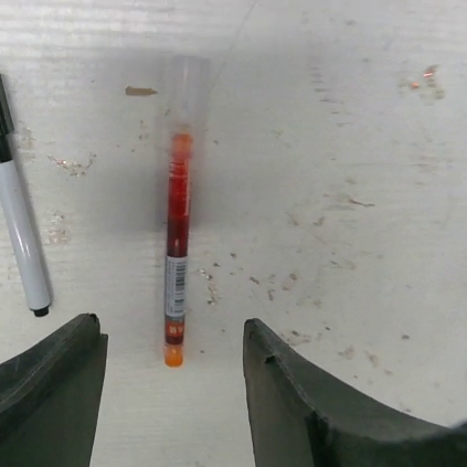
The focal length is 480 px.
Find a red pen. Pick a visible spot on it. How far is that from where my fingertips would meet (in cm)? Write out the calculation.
Where the fingertips would meet: pixel (170, 325), depth ≈ 14.9 cm
Red pen: pixel (188, 76), depth ≈ 19.5 cm
Forward = object depth - fingertip depth = 19.5 - 14.9 = 4.6 cm
Right of the fingertips ≈ 0.6 cm
Down from the fingertips ≈ -9.6 cm
Distance = sqrt(forward^2 + right^2 + down^2) = sqrt(4.6^2 + 0.6^2 + (-9.6)^2) = 10.7 cm
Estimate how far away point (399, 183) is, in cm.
22.3
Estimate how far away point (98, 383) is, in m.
0.14
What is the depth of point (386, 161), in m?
0.22
